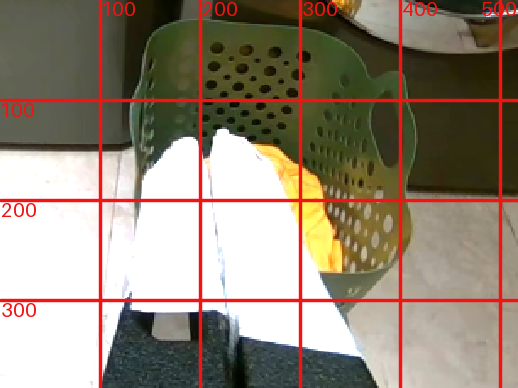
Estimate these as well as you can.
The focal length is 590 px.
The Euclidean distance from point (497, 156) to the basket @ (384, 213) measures 467 millimetres.
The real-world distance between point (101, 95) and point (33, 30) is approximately 152 millimetres.
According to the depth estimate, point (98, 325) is 796 millimetres from the camera.
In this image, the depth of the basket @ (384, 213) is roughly 658 millimetres.
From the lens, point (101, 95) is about 901 millimetres away.
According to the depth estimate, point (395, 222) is 638 millimetres from the camera.
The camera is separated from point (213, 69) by 819 millimetres.
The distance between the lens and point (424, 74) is 881 millimetres.
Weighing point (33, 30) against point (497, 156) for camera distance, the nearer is point (33, 30).
